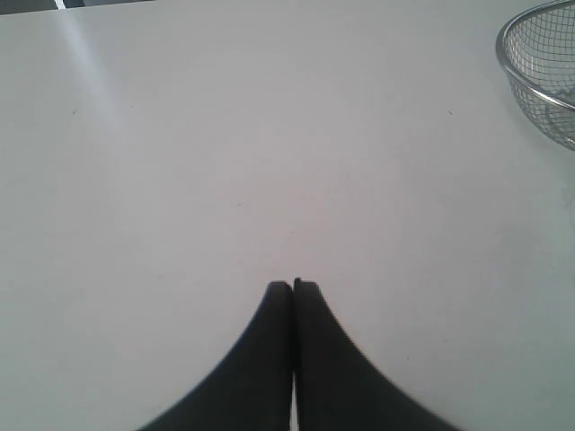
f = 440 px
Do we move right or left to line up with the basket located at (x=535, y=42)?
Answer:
Right
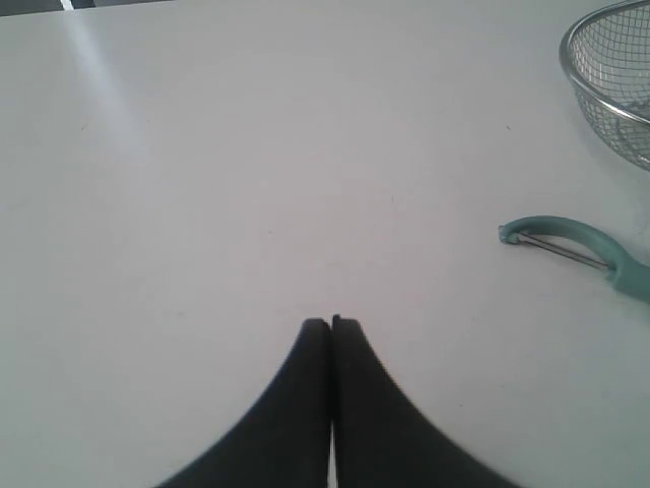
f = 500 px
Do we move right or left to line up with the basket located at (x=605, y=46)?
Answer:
Right
